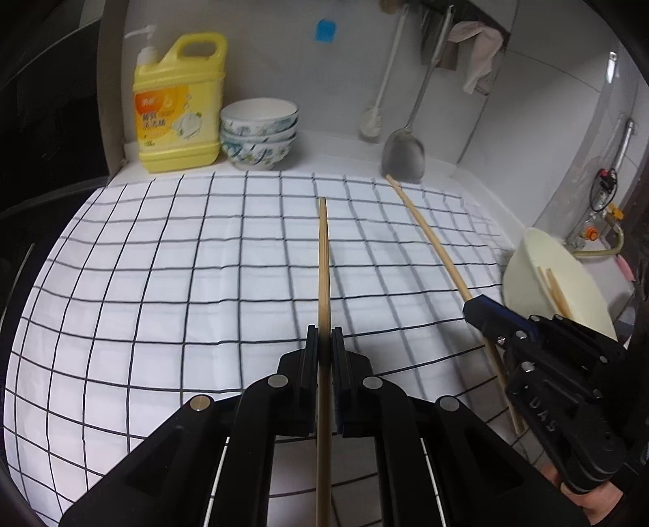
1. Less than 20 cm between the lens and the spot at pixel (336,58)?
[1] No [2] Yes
1
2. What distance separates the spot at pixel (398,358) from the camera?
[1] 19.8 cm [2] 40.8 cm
1
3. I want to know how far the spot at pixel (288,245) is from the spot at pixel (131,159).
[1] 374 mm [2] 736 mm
1
